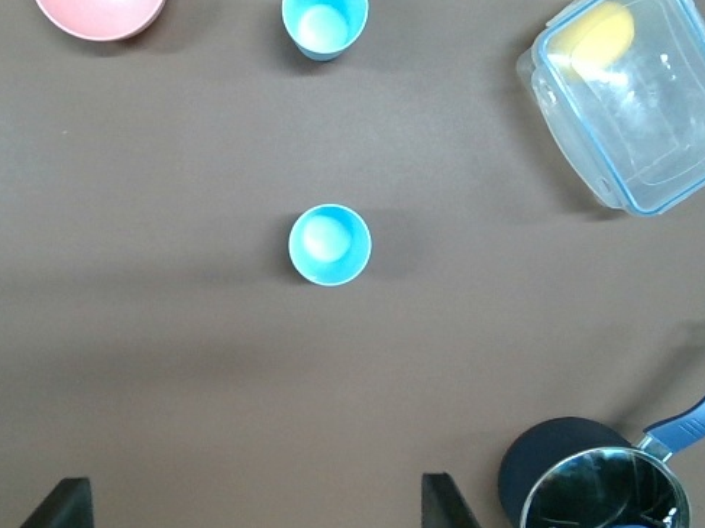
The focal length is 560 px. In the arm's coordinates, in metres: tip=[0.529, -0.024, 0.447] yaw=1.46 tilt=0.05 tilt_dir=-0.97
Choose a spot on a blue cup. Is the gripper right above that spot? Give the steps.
Blue cup: at (329, 239)
Where the gripper would land: (298, 270)
Error right in the image ≈ 0.032 m
Error up in the image ≈ 0.035 m
Image right, in the arm's axes = (cos(yaw), sin(yaw)) = (cos(1.46), sin(1.46)) = (0.111, 0.994)
Image up, in the arm's axes = (-sin(yaw), cos(yaw)) = (-0.994, 0.111)
Move = error right × image right + error up × image up = 0.032 × (0.111, 0.994) + 0.035 × (-0.994, 0.111) = (-0.031, 0.036) m
New position = tip + move = (0.529, -0.024) + (-0.031, 0.036) = (0.498, 0.012) m
Length of the move = √((-0.031)² + 0.036²) = 0.048 m
Lined up (within 0.02 m)? 0.048 ≥ 0.02, so no
